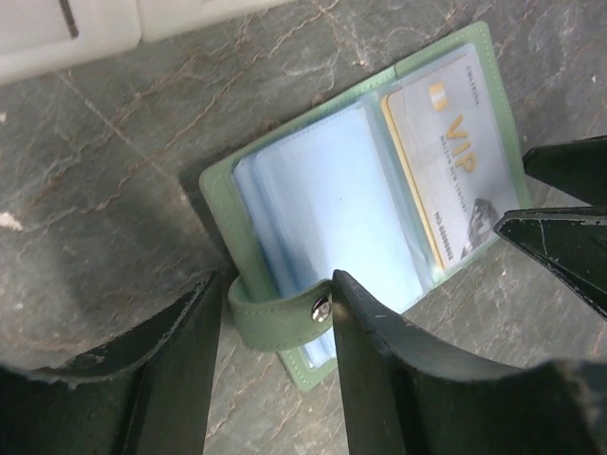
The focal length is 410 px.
How far back from the lens is pixel column 287, row 340? Use cm.
13.9 cm
How far back from the lens is pixel column 397, row 27? Use cm.
17.9 cm
How far back from the lens is pixel column 340, row 103? Use cm.
16.7 cm
How far back from the lens is pixel column 604, row 212? Use cm.
16.4 cm
